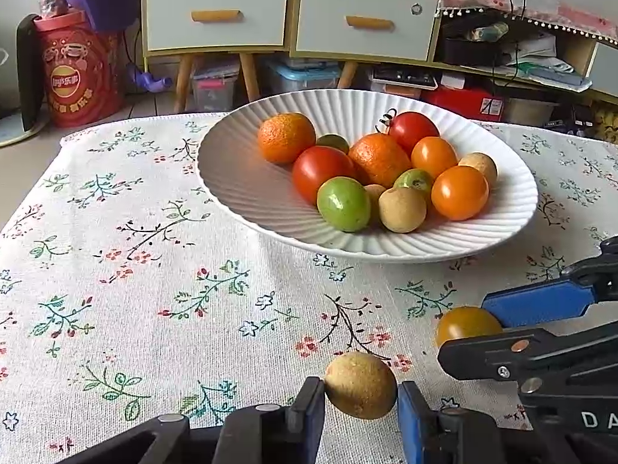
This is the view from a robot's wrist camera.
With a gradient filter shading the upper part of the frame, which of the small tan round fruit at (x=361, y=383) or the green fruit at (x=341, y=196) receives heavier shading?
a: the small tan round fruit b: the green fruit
b
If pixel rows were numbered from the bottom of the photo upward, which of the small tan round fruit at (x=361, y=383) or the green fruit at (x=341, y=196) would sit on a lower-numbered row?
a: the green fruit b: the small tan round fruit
b
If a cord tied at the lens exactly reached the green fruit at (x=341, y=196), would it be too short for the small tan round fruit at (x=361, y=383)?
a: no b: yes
a
